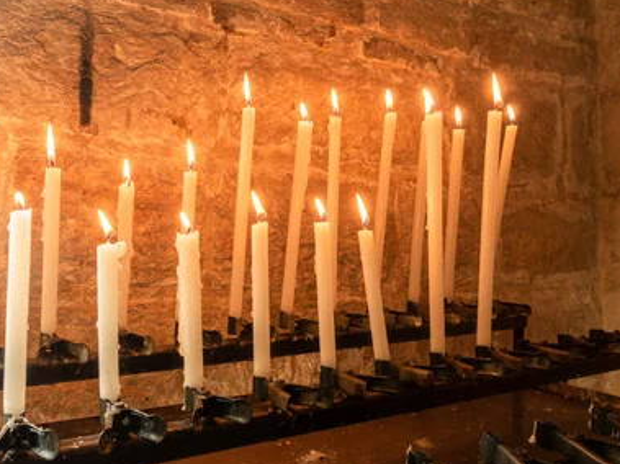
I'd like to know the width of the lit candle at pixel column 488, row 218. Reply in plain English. 1.2 cm, roughly.
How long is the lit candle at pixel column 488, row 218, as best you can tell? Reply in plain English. It's 24.0 cm long.
